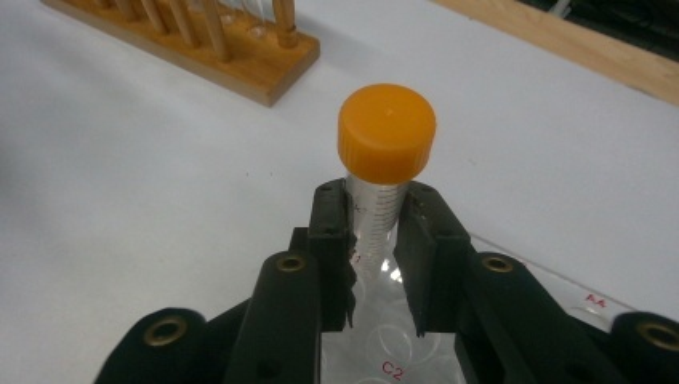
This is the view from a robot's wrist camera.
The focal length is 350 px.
**Question:** What's the camera's distance to pixel <534, 218>, in inches? Roughly is fine. Write numbers in words.
**Answer:** eight inches

**Question:** What's the camera's distance to pixel <149, 213>, in inches? Roughly is fine. Write numbers in words.
**Answer:** eight inches

**Question:** Quick one: depth of pixel <333, 88>, in inches? Roughly is fine. Write numbers in words.
**Answer:** ten inches

**Question:** How far from the camera would you say pixel <175, 80> is, in inches? Roughly is fine. Write numbers in words.
**Answer:** ten inches

